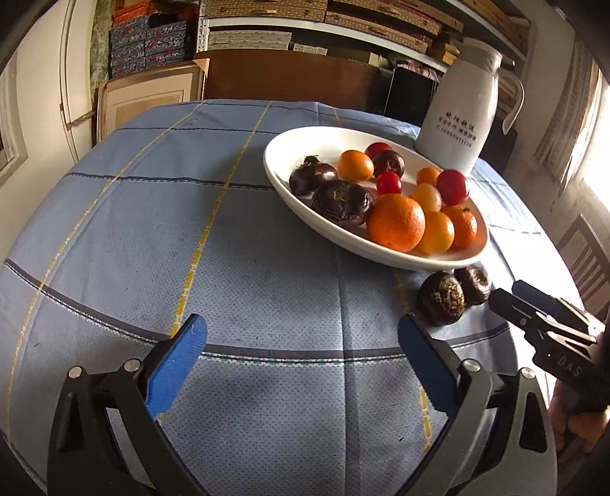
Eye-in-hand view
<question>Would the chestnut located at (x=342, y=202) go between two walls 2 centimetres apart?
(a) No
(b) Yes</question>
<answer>(a) No</answer>
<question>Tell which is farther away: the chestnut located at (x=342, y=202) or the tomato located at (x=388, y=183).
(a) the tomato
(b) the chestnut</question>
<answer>(a) the tomato</answer>
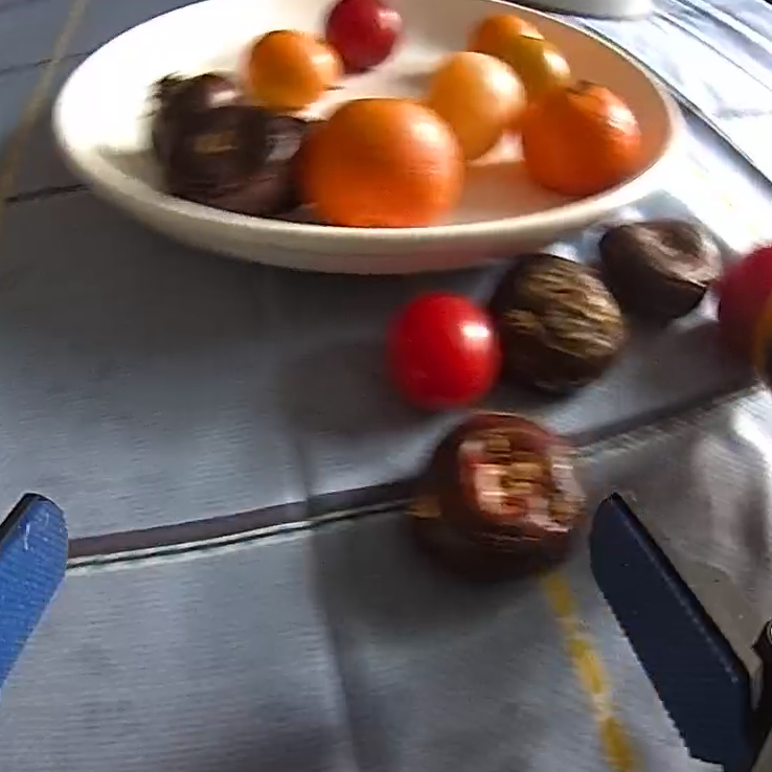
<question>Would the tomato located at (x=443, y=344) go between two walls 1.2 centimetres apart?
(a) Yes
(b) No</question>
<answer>(b) No</answer>
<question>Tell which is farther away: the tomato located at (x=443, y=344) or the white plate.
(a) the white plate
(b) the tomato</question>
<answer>(a) the white plate</answer>
